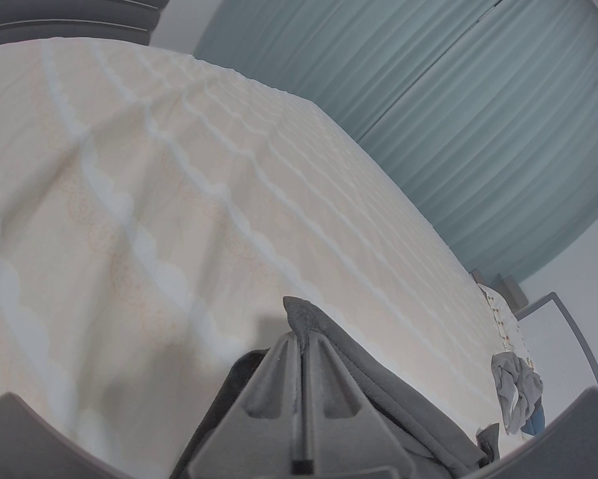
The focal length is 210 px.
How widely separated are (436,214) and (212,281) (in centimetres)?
152.2

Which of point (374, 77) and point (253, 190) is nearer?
point (253, 190)

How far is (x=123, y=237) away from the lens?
0.319 ft

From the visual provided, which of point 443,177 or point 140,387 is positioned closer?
point 140,387

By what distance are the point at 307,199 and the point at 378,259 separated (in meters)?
0.134

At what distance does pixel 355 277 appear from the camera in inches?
8.92

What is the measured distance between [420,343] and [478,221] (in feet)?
4.802

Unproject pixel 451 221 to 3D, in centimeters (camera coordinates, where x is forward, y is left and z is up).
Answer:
(124.9, -105.0, 11.0)

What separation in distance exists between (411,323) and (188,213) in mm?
278

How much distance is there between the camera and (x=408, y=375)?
18.1cm

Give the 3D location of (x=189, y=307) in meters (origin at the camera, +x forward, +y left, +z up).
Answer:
(0.105, 0.059, -0.037)

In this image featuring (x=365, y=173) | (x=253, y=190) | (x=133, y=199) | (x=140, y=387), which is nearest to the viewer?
(x=140, y=387)

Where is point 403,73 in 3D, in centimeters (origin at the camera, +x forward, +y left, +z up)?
(98.7, -64.6, 101.4)

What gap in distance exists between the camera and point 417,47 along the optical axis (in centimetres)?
87.9

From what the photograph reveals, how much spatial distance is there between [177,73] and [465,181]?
1.539m

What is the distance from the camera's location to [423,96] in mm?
1003

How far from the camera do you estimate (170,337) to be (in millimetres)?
89

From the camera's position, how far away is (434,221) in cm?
129.0

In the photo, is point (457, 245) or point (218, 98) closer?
point (218, 98)

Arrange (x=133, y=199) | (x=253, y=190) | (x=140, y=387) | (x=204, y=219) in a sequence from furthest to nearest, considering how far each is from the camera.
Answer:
1. (x=253, y=190)
2. (x=204, y=219)
3. (x=133, y=199)
4. (x=140, y=387)

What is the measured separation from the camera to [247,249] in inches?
6.09

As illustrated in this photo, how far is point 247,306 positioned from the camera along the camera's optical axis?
129 millimetres

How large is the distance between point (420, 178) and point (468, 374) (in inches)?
48.58
